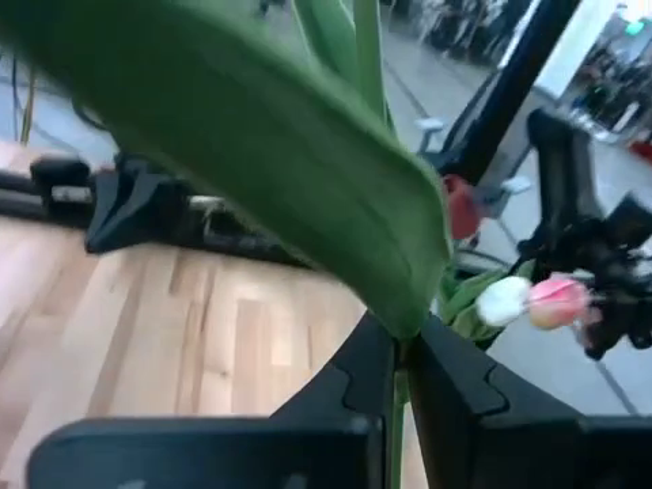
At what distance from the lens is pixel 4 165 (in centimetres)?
66.9

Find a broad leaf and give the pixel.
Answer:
(249, 150)

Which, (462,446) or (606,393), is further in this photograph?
(606,393)

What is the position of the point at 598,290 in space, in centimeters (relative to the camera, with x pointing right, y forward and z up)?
(38.7, 59.3, -6.5)

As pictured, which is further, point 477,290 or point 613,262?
point 613,262

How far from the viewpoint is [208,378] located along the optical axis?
0.50 metres

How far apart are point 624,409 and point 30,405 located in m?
2.38

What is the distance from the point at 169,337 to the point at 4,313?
166mm

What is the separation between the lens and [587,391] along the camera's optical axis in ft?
6.59

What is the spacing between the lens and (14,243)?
0.57 m

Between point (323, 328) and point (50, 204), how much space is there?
350 mm

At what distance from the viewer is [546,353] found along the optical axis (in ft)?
7.04

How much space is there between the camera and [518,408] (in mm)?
57

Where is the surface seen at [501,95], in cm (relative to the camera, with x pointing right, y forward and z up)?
(22.2, 53.8, 18.8)

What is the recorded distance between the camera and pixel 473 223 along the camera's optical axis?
305 mm

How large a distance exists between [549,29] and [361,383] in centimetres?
55.9

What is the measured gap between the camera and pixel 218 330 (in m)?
0.56

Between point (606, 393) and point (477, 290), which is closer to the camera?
point (477, 290)
